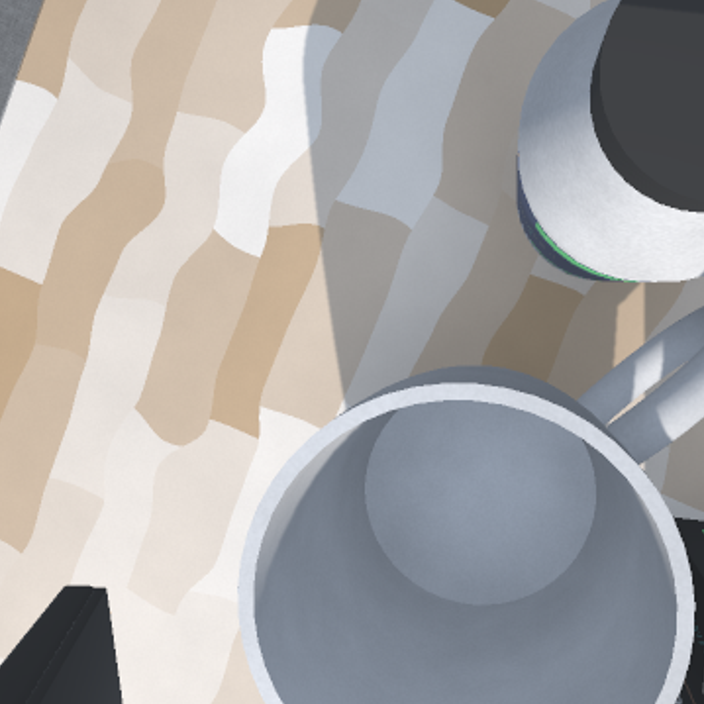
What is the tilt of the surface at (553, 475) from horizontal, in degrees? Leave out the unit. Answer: 0
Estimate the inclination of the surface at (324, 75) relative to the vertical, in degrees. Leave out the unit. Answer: 90
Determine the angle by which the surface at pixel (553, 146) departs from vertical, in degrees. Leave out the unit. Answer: 20
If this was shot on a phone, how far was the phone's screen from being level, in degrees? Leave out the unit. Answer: 12
